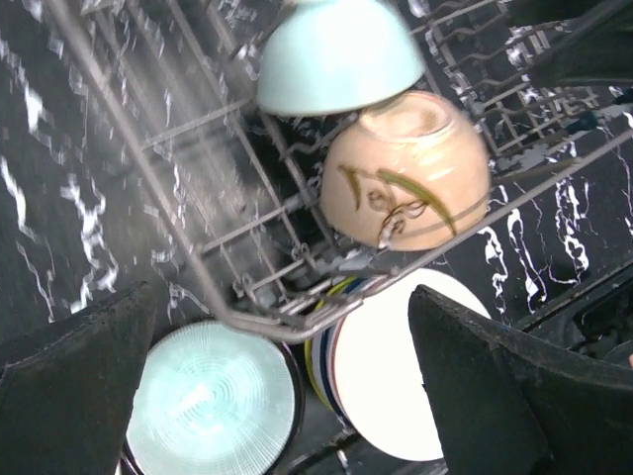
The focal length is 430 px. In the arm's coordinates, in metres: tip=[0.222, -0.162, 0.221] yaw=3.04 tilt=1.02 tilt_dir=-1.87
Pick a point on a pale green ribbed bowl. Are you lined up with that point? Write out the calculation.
Pale green ribbed bowl: pixel (212, 423)
Going straight down, the gripper lands at: (203, 290)
Offset right in the image ≈ 0.005 m
Offset up in the image ≈ -0.098 m
Image right, in the arm's axes = (cos(yaw), sin(yaw)) = (cos(3.04), sin(3.04)) = (-0.995, 0.101)
Image up, in the arm's axes = (-sin(yaw), cos(yaw)) = (-0.101, -0.995)
Move = offset right × image right + offset up × image up = 0.005 × (-0.995, 0.101) + (-0.098) × (-0.101, -0.995) = (0.005, 0.098) m
New position = tip + move = (0.222, -0.162) + (0.005, 0.098) = (0.227, -0.064) m
Distance to move = √(0.005² + 0.098²) = 0.098 m
Lined up (within 0.02 m)? 0.098 ≥ 0.02, so no
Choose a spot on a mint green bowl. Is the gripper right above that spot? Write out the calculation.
Mint green bowl: pixel (342, 58)
Going straight down, the gripper lands at: (203, 290)
Offset right in the image ≈ 0.063 m
Offset up in the image ≈ 0.140 m
Image right, in the arm's axes = (cos(yaw), sin(yaw)) = (cos(3.04), sin(3.04)) = (-0.995, 0.101)
Image up, in the arm's axes = (-sin(yaw), cos(yaw)) = (-0.101, -0.995)
Move = offset right × image right + offset up × image up = 0.063 × (-0.995, 0.101) + 0.140 × (-0.101, -0.995) = (-0.077, -0.133) m
New position = tip + move = (0.222, -0.162) + (-0.077, -0.133) = (0.145, -0.295) m
Distance to move = √((-0.077)² + (-0.133)²) = 0.154 m
Lined up (within 0.02 m)? 0.154 ≥ 0.02, so no
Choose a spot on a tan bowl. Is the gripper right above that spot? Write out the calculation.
Tan bowl: pixel (406, 172)
Going straight down, the gripper lands at: (203, 290)
Offset right in the image ≈ 0.097 m
Offset up in the image ≈ 0.068 m
Image right, in the arm's axes = (cos(yaw), sin(yaw)) = (cos(3.04), sin(3.04)) = (-0.995, 0.101)
Image up, in the arm's axes = (-sin(yaw), cos(yaw)) = (-0.101, -0.995)
Move = offset right × image right + offset up × image up = 0.097 × (-0.995, 0.101) + 0.068 × (-0.101, -0.995) = (-0.103, -0.058) m
New position = tip + move = (0.222, -0.162) + (-0.103, -0.058) = (0.119, -0.220) m
Distance to move = √((-0.103)² + (-0.058)²) = 0.118 m
Lined up (within 0.02 m)? 0.118 ≥ 0.02, so no
